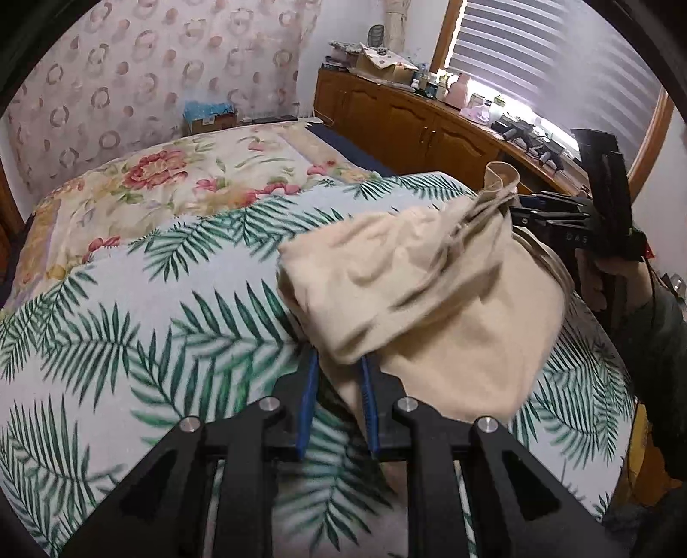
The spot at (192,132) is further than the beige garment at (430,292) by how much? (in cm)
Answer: 109.0
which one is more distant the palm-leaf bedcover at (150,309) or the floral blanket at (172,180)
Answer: floral blanket
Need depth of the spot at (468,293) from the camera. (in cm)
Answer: 14.0
